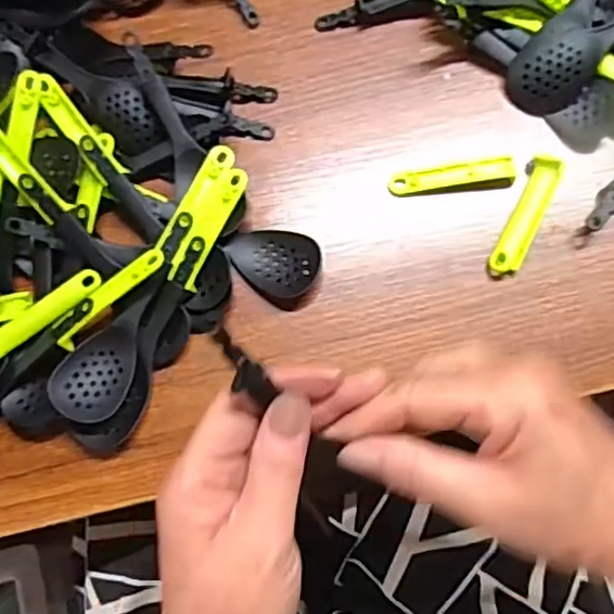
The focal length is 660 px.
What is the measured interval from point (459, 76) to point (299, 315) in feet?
0.609

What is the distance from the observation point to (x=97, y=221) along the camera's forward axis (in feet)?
1.316

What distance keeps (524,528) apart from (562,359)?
5.62 inches

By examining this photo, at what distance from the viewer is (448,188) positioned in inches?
15.93

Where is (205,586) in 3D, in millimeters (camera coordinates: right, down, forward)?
(-39, 108, 255)

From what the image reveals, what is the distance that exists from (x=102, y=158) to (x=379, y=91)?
17.9 centimetres

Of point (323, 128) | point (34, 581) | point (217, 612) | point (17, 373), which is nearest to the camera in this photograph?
point (217, 612)

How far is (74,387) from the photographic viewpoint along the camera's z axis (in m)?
0.368

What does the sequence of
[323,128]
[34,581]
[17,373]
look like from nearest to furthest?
1. [17,373]
2. [323,128]
3. [34,581]

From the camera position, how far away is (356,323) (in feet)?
1.287

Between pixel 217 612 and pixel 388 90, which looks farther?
pixel 388 90

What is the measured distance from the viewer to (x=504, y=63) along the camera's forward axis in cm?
41.3

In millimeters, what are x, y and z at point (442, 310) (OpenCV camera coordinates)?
(80, 2, 388)

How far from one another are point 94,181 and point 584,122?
0.993ft

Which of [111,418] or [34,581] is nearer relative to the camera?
[111,418]

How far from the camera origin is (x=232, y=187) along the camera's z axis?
38.9cm

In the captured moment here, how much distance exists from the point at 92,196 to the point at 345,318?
16.9 cm

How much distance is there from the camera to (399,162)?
0.411 m

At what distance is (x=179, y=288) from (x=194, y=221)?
0.040 metres

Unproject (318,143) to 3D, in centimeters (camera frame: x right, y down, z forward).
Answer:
(0.7, -10.3, 41.5)

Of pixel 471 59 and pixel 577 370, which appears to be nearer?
pixel 577 370

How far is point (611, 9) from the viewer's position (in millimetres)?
411

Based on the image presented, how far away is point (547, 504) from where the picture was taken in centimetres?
25.9
